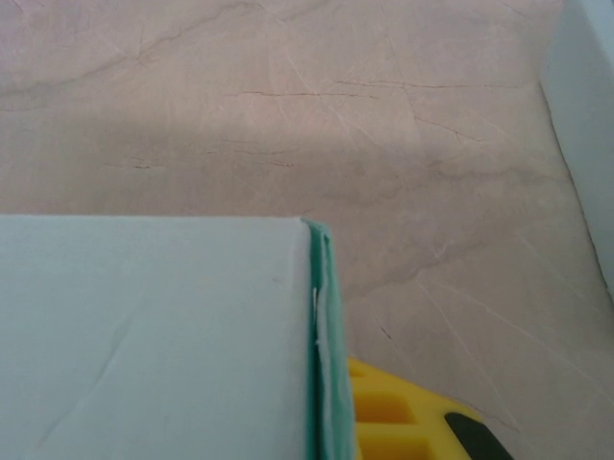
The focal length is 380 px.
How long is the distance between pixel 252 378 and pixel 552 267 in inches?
4.34

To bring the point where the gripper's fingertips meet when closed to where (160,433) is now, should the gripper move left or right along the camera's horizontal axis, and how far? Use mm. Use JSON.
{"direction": "left", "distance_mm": 23}

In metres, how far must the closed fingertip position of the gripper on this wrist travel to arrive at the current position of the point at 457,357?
0.058

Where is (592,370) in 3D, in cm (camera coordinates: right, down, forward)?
(8.8, 4.2, 11.3)

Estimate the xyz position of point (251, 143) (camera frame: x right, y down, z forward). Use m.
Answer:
(-0.023, -0.040, 0.171)

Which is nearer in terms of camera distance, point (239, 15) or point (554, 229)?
point (554, 229)

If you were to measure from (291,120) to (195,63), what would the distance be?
69 millimetres

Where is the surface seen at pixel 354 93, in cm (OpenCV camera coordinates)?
(2.3, -6.1, 16.5)

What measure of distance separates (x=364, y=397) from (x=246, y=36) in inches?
7.26

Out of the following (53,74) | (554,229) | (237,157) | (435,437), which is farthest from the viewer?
(53,74)

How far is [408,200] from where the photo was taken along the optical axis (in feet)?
0.472

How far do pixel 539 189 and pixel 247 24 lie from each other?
159 millimetres

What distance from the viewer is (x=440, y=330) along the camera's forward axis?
127mm

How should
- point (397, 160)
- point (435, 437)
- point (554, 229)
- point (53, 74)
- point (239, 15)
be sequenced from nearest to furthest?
point (435, 437) → point (554, 229) → point (397, 160) → point (239, 15) → point (53, 74)

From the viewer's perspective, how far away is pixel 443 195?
5.55 inches

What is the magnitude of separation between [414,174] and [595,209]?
5.8 centimetres

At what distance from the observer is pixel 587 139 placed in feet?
0.379

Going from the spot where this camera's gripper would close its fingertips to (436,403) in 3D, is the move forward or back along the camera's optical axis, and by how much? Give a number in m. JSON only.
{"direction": "back", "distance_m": 0.027}

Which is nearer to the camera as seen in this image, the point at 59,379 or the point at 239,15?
the point at 59,379

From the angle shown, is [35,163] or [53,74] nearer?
[35,163]

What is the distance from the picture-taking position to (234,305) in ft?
0.244

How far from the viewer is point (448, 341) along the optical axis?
12.5cm

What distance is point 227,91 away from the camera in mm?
185

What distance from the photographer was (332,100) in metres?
0.167

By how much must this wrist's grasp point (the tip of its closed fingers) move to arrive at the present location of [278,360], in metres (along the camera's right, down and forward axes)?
(-0.006, -0.012, -0.026)

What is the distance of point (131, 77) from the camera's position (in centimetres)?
20.6
